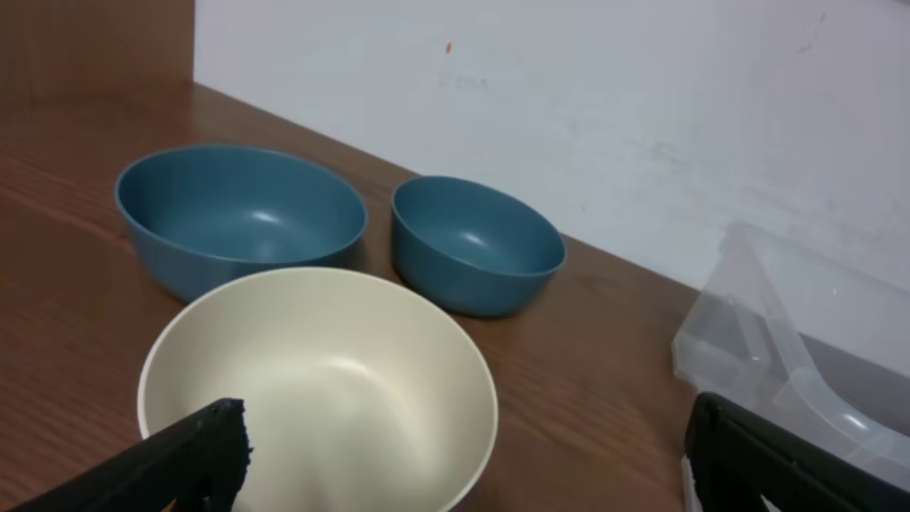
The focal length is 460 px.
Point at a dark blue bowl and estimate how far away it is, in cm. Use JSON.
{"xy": [235, 211], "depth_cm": 40.1}
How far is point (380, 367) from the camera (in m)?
0.30
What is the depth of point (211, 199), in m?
0.39
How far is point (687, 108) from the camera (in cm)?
50.9
